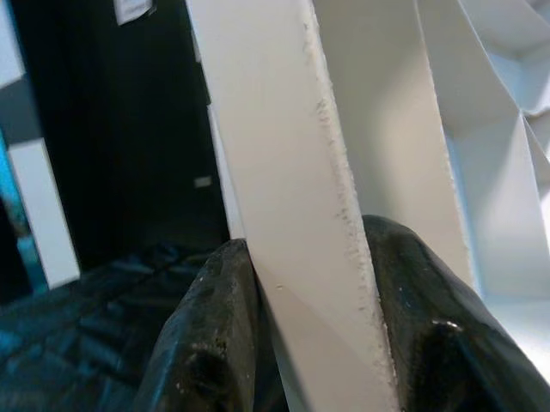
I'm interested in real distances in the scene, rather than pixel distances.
spatial distance pixel [354, 279] to pixel [250, 228]: 26 mm
pixel [269, 61] z-depth: 70 mm
line length pixel [307, 331] to pixel [304, 391]: 18 mm
pixel [307, 331] depth value: 77 mm
